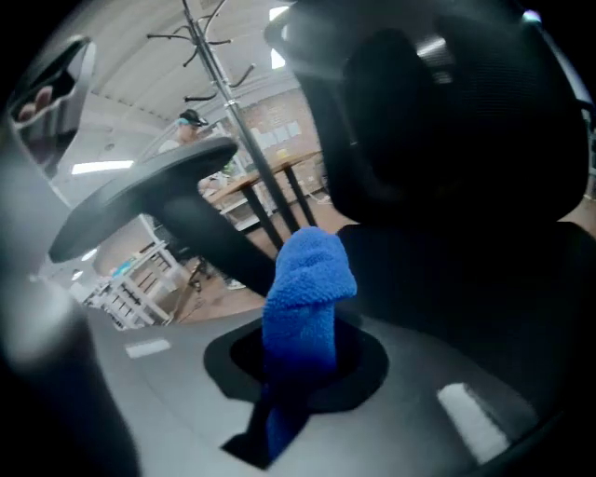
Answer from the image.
- From the camera, how far is the cloth located at column 306, row 291 (cm)? Return JSON.
- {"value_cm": 6.8}
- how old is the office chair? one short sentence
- Can't tell the chair's age from a photo.
- Distance between the point at column 407, row 280 and the cloth located at column 306, row 291 please
Give it in cm. Return JSON.
- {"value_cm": 14.3}
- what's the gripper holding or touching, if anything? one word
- cloth
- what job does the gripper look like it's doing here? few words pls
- wiping down an office chair
